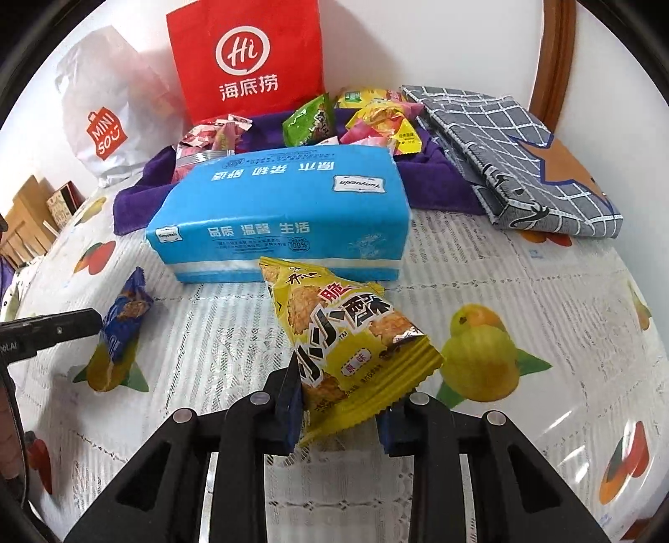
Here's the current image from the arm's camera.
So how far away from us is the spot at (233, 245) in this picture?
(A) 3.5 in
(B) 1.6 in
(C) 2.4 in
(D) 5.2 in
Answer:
D
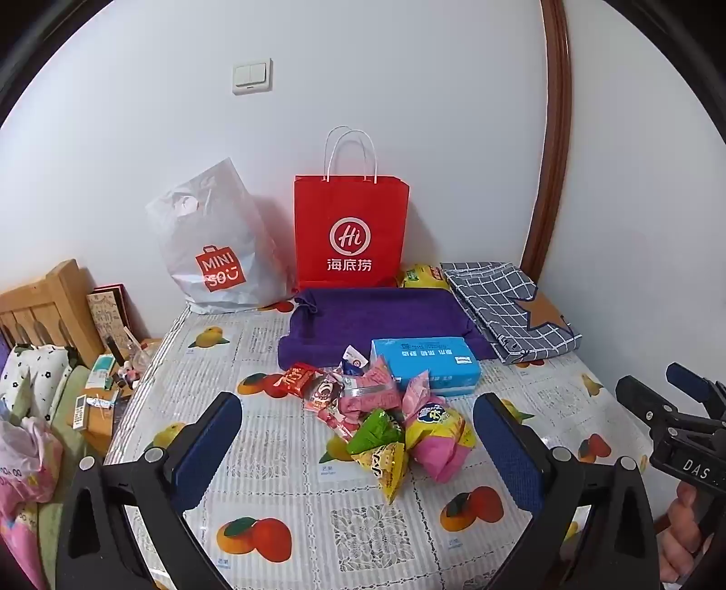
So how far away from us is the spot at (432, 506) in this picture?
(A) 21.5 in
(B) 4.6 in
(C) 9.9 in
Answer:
C
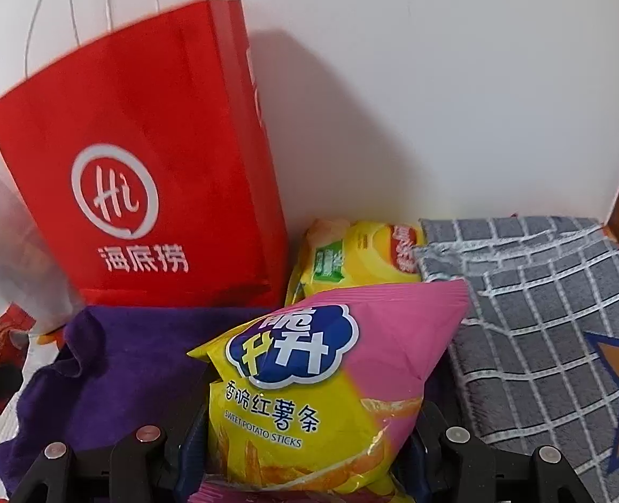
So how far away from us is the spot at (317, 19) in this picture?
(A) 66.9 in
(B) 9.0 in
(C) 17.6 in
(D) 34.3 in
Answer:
B
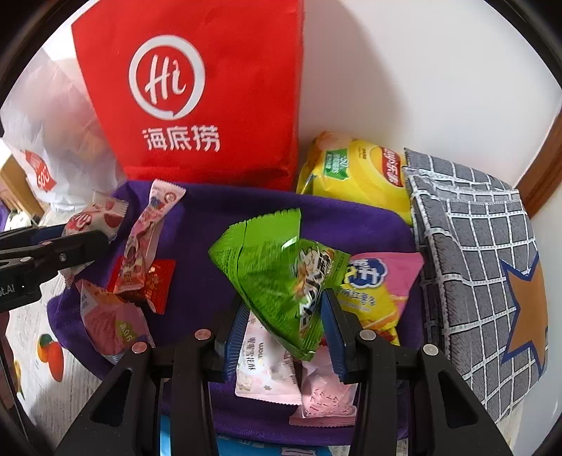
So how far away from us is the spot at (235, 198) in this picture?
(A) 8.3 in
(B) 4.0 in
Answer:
A
